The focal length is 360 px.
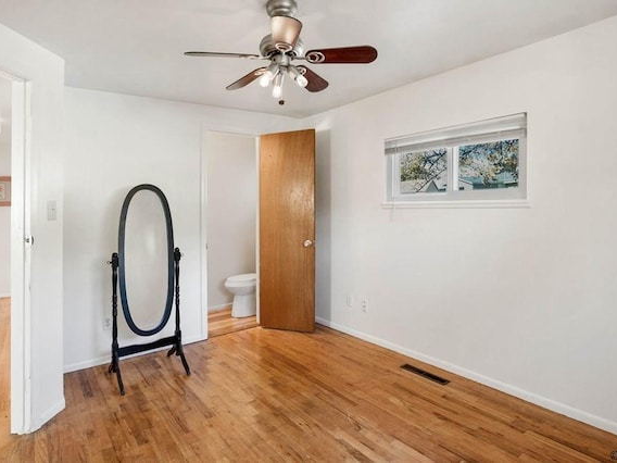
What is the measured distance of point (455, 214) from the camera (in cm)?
285

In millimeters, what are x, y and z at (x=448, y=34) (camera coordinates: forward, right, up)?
(2222, 854, 1205)

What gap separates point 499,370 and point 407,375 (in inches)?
25.8

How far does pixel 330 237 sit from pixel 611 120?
2.53 m

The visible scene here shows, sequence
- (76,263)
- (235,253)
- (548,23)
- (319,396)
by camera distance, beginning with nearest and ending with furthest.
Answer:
(548,23)
(319,396)
(76,263)
(235,253)

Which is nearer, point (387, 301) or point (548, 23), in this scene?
point (548, 23)

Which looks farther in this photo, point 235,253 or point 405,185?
point 235,253

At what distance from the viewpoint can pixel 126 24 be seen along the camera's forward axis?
208 centimetres

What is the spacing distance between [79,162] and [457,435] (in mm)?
3399

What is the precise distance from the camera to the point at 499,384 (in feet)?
8.55

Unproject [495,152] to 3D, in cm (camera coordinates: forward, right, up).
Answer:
(266, 137, 58)

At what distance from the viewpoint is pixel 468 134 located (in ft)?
9.12

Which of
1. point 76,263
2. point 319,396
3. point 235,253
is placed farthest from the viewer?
point 235,253

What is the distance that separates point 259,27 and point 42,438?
2686 mm

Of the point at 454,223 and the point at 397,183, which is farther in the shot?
the point at 397,183

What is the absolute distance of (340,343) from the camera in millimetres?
3557

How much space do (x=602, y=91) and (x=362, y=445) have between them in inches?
96.4

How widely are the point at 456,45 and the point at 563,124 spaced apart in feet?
2.74

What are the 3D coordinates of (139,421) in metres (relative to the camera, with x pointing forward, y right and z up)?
(2.27, -1.05, -1.18)

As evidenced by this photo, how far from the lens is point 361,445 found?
6.65 feet

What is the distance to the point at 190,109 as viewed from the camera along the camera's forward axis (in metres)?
3.59

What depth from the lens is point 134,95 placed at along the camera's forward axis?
324 centimetres

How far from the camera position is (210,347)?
3.51 meters
